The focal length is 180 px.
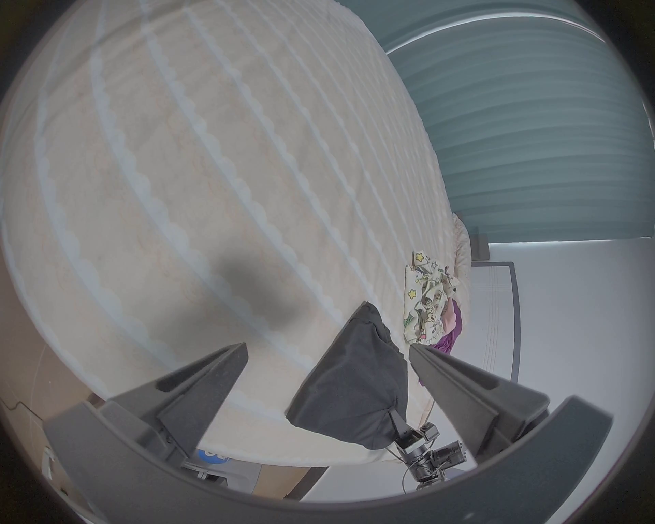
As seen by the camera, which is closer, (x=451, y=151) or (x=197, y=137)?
(x=197, y=137)

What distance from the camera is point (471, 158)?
0.977 metres

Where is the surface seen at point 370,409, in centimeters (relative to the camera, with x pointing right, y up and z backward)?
(7.6, -26.0, -25.2)

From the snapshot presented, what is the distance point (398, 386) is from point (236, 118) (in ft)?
1.644

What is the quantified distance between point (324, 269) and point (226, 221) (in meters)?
0.131

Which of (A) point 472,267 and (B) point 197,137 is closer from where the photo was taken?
(B) point 197,137

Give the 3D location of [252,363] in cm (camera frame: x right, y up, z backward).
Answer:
(-7.6, -10.4, -15.7)

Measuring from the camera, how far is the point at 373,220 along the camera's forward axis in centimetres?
31.5

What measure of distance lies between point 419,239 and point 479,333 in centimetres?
90.2

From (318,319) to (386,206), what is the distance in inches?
10.65

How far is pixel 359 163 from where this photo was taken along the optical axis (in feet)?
0.968

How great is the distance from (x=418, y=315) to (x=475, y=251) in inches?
53.40

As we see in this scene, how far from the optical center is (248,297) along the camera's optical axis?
16.0 cm

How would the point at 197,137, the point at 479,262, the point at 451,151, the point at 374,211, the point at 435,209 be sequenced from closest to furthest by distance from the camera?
the point at 197,137
the point at 374,211
the point at 435,209
the point at 451,151
the point at 479,262

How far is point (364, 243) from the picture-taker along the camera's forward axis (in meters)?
0.293

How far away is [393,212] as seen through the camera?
377 millimetres

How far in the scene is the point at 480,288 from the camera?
1.029 m

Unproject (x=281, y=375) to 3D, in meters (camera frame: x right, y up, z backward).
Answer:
(-0.053, -0.130, -0.179)

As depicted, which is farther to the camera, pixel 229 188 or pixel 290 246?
pixel 290 246

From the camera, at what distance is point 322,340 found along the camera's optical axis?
0.223 meters

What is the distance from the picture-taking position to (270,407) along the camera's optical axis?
0.536ft

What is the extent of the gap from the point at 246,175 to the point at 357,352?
263 millimetres

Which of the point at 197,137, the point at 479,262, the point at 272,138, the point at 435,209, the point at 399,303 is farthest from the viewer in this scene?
the point at 479,262
